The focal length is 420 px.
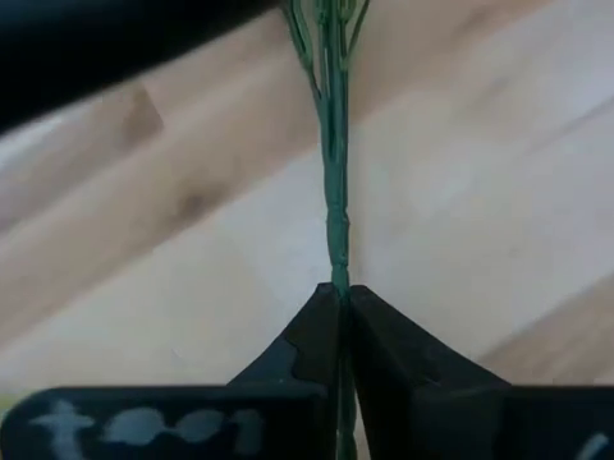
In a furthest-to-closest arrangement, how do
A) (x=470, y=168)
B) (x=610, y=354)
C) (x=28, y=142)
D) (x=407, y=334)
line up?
(x=28, y=142), (x=470, y=168), (x=610, y=354), (x=407, y=334)

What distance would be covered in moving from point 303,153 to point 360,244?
0.040m

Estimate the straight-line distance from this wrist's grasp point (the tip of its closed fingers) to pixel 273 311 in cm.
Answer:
3.4

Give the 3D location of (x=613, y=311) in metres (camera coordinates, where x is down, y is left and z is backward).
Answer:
(0.023, -0.086, -0.114)

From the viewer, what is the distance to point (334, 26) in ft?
0.461

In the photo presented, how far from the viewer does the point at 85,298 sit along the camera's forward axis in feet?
0.491

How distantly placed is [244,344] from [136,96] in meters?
0.115

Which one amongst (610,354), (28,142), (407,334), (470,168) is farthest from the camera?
(28,142)

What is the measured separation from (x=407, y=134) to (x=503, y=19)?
58 millimetres

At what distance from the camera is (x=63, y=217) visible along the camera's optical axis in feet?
0.534

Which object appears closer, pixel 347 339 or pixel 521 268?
pixel 347 339

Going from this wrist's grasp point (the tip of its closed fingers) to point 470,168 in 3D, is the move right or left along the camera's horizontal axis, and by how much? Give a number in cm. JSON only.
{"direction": "right", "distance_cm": 4.3}

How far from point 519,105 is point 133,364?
15.7cm

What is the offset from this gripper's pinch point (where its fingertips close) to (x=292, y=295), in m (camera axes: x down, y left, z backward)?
(0.001, 0.016, -0.025)

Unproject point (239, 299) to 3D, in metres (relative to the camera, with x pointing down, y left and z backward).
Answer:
(0.023, 0.022, -0.138)

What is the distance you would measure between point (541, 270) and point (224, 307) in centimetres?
9.9

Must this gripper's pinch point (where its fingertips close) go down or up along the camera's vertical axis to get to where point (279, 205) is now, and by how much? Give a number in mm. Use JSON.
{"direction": "up", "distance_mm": 29}

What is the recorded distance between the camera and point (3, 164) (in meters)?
0.178

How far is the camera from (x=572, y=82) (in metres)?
0.138

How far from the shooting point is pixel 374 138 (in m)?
0.146

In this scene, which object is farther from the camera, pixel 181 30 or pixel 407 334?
pixel 181 30

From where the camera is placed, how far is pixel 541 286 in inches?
4.72

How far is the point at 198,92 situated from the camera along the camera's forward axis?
6.63 inches

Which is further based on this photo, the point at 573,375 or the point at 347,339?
the point at 573,375

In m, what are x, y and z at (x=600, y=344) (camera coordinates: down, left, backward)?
(0.032, -0.081, -0.112)

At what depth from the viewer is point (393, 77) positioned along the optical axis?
0.152m

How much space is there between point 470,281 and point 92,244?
0.441 feet
